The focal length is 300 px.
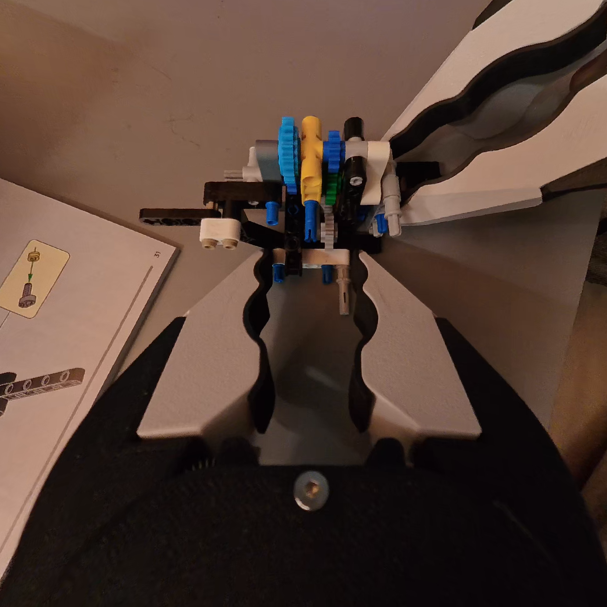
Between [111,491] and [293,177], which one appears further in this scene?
[293,177]

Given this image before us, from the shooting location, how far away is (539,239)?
0.151 m

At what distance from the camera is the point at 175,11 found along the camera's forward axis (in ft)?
0.588

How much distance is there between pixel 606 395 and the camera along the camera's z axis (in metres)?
0.142

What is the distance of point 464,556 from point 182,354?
7.3 centimetres

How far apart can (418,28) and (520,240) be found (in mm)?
147

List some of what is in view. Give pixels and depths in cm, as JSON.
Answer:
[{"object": "open instruction booklet", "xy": [59, 317], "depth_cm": 14.8}, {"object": "lego assembly", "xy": [311, 179], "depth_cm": 10.1}]

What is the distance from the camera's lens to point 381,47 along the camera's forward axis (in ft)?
0.566

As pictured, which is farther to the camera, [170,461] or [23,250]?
[23,250]

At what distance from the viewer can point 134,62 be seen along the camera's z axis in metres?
0.174

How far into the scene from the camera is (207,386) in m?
0.074

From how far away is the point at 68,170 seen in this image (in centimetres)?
16.3

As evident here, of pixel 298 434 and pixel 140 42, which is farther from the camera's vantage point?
pixel 140 42

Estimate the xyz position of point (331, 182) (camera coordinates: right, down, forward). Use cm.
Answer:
(1.1, -4.6, 10.9)

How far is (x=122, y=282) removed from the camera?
15.0 cm

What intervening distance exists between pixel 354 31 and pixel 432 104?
10.4 cm

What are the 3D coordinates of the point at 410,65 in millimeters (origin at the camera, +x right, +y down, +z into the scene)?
(66, -145, 170)
